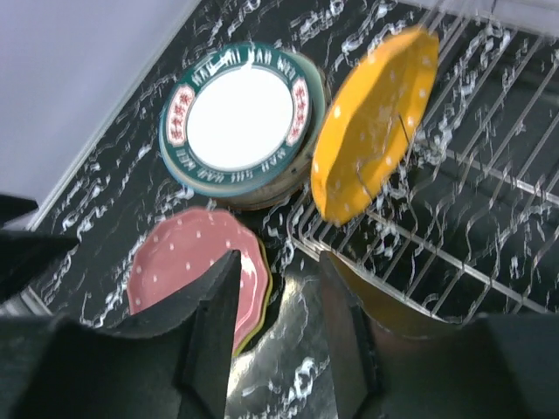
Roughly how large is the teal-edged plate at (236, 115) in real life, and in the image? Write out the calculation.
True size ≈ 21.0 cm
Edge pixels: (200, 193), (270, 46)
Size in pixels = √((270 − 200)² + (193 − 46)²) = 163 px
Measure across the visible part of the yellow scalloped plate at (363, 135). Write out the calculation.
True size ≈ 17.5 cm
Edge pixels: (325, 219), (416, 27)
Size in pixels = √((416 − 325)² + (219 − 27)²) = 212 px
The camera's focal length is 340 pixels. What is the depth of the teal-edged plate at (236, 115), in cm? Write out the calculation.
Distance = focal length × true size / size in pixels = 340 × 21.0 / 163 = 43.8 cm
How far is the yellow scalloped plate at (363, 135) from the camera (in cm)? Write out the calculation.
Distance = focal length × true size / size in pixels = 340 × 17.5 / 212 = 28.1 cm
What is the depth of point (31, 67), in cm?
56.8
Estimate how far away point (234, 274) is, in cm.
12.3
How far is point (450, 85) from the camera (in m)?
0.448
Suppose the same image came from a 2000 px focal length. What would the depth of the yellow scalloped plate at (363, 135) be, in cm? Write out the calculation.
Distance = focal length × true size / size in pixels = 2000 × 17.5 / 212 = 165.1 cm
